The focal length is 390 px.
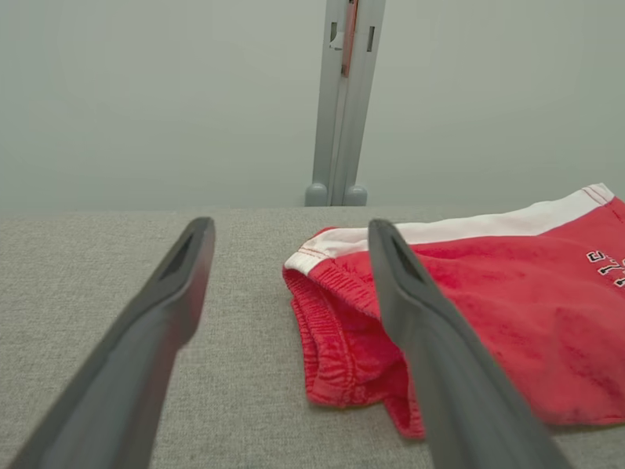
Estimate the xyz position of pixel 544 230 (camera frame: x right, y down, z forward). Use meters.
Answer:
(0.184, -0.003, 0.317)

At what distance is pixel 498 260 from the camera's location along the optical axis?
26.8 centimetres

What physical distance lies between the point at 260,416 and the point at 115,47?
536mm

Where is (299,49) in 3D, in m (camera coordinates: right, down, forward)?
(-0.018, -0.275, 0.547)

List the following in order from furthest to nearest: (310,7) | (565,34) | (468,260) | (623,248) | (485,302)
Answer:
(565,34) → (310,7) → (623,248) → (468,260) → (485,302)

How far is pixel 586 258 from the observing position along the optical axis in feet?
0.94

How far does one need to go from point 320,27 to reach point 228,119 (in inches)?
7.59

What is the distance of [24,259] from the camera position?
264 millimetres

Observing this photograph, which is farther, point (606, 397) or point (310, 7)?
point (310, 7)

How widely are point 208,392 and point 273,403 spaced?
33mm

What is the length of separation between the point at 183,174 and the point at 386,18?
1.301 feet

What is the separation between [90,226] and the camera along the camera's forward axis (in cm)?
31.4

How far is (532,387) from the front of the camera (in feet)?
0.54

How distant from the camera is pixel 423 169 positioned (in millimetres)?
685

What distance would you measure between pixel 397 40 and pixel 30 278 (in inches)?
21.47

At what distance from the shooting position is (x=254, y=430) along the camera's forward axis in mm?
177

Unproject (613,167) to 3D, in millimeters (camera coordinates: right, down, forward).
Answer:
(567, -127, 745)

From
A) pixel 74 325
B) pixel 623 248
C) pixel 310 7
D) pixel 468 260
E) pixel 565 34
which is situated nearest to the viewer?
pixel 74 325

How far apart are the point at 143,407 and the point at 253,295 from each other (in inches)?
7.37

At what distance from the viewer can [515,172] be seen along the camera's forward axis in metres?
0.72

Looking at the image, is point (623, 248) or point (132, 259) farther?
point (623, 248)

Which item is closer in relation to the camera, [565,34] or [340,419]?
[340,419]

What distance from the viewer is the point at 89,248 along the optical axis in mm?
281
